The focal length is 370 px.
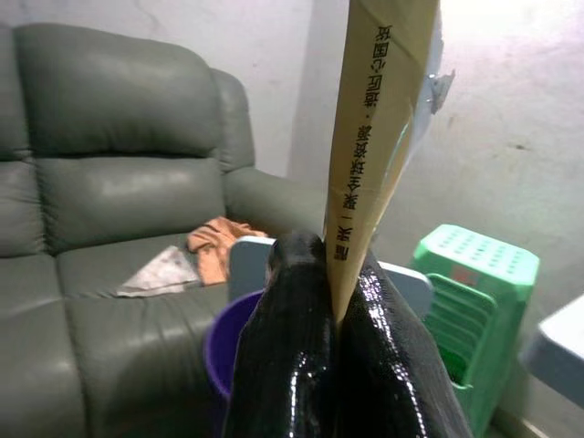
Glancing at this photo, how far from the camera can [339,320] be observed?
0.065 m

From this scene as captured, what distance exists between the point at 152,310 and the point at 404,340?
79.0 centimetres

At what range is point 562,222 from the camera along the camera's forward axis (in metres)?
0.939

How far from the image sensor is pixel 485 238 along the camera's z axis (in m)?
0.981

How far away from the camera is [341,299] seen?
0.066m

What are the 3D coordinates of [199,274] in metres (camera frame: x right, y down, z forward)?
(-0.237, 0.136, 0.915)

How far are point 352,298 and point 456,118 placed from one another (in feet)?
3.975

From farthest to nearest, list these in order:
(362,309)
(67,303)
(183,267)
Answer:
(183,267)
(67,303)
(362,309)

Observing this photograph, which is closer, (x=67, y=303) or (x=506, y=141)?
(x=67, y=303)

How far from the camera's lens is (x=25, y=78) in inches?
34.89

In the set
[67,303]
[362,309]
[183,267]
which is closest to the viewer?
[362,309]

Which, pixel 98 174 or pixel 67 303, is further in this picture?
pixel 98 174

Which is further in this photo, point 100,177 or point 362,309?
point 100,177

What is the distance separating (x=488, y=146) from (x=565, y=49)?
0.930 ft

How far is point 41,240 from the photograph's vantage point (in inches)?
36.03

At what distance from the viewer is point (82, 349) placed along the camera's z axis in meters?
0.650

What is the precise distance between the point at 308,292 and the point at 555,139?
1.121 m

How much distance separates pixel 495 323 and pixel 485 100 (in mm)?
631

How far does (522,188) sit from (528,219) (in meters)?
0.087

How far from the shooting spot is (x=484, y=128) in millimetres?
1064

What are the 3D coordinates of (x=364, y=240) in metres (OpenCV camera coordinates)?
(0.012, 0.004, 0.064)

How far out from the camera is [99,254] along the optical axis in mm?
930

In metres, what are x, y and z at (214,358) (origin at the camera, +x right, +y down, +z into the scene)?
(-0.112, 0.195, 0.516)
